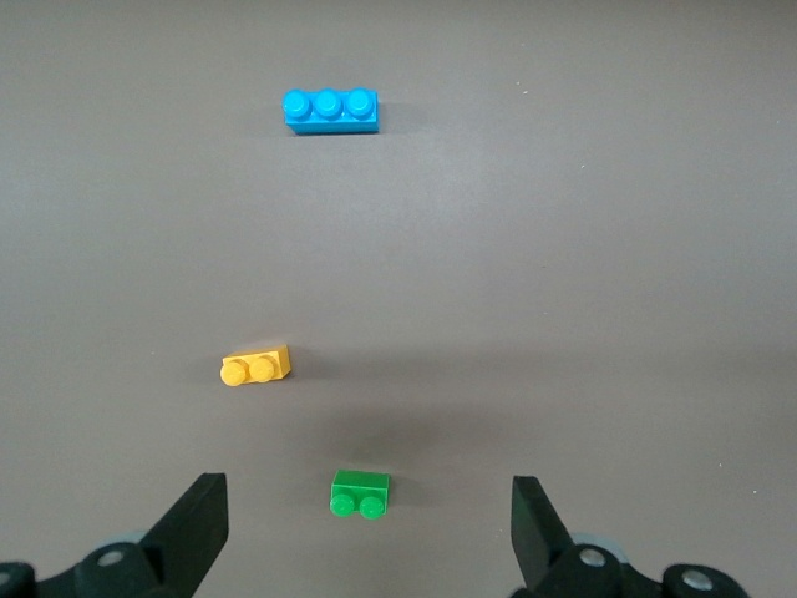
Edge to edge, how wide is the blue brick @ 328,111? Roughly is fine. Answer: 4 centimeters
Report the longest visible dimension of the blue brick @ 328,111. Roughly is fine. Answer: 9 centimeters
Tell me how wide the green brick @ 358,491 is. Roughly is fine. Answer: 4 centimeters
What is the longest dimension of the green brick @ 358,491? Roughly is fine. Answer: 6 centimeters
